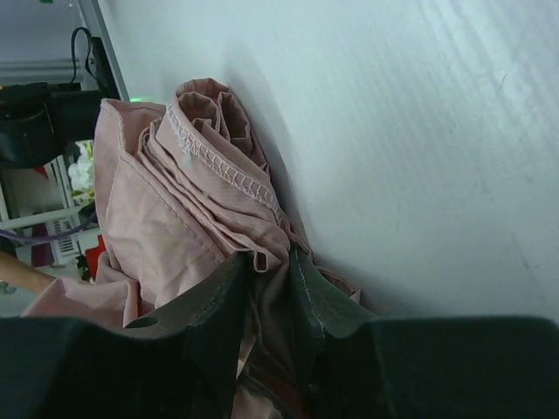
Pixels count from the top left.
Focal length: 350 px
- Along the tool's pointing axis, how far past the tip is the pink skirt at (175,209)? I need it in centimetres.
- Approx. 2.0 centimetres.
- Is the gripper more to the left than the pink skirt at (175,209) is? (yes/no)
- no
